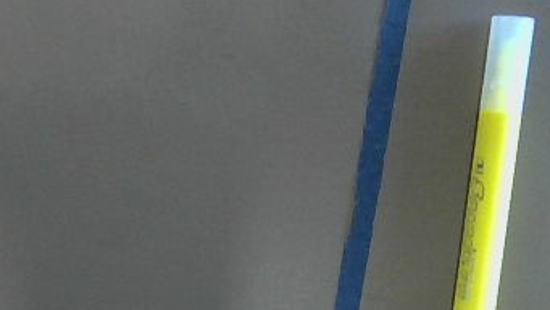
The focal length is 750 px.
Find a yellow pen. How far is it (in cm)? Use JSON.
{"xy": [508, 46], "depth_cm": 27.7}
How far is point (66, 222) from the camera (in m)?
0.31
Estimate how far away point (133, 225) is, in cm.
30.5
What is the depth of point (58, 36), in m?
0.30
